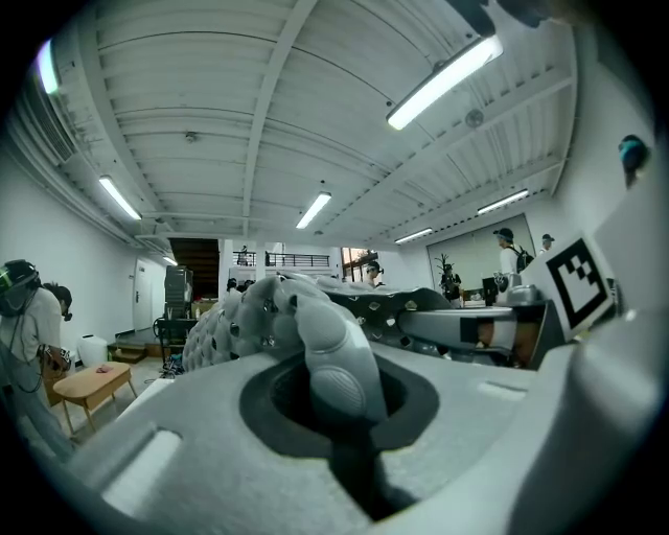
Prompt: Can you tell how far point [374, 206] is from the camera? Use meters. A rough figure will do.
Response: 3.0

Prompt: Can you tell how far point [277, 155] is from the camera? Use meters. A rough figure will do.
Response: 1.6

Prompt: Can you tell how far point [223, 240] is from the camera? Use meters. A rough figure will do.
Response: 3.3

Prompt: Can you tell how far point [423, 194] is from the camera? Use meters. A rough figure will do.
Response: 2.6

